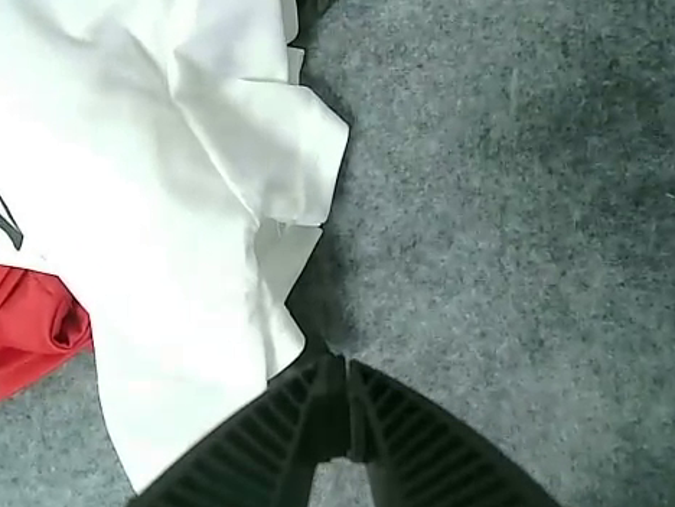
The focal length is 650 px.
Estimate, in the real 3D scene, the distance from pixel <339, 252> to pixel <570, 205>. Answer in inches. No need to be exact. about 4 inches
Depth estimate for pixel <362, 272>, please. Answer in inches. No need to be exact. about 11 inches
Depth to pixel <339, 252>, please. Answer in inches. No need to be exact. about 11 inches
Find the real distance, not the image one, between pixel <479, 103> and pixel <362, 272>. Answer in inches. No need to be exact. about 3 inches
Find out if pixel <453, 327> is farther than 5 inches from the camera yes
how far apart pixel <453, 327> and pixel <87, 133>
Answer in inches. No need to be exact. about 6 inches
Which is the more faraway one, pixel <87, 133> or pixel <479, 103>? pixel <479, 103>
